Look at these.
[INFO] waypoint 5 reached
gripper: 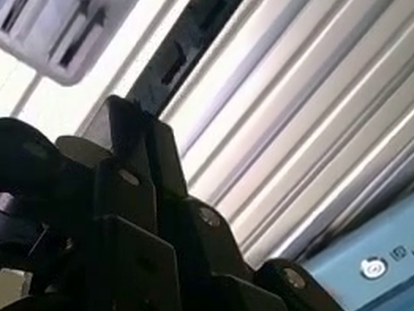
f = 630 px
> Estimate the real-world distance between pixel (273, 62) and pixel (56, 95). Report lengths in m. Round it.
Approx. 0.13 m
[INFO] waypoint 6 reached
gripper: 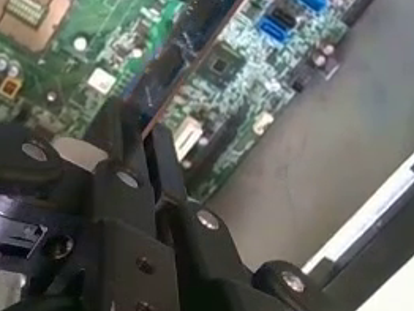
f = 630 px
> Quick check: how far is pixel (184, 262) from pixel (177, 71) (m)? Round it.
Approx. 0.05 m
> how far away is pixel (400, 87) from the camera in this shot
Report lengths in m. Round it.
Approx. 0.30 m
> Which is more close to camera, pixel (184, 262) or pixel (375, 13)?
Pixel (184, 262)
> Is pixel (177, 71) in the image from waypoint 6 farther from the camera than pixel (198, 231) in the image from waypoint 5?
Yes
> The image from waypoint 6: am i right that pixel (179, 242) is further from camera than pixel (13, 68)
No
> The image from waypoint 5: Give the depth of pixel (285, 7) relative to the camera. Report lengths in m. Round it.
Approx. 0.36 m
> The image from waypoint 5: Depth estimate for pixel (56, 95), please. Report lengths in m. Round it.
Approx. 0.37 m
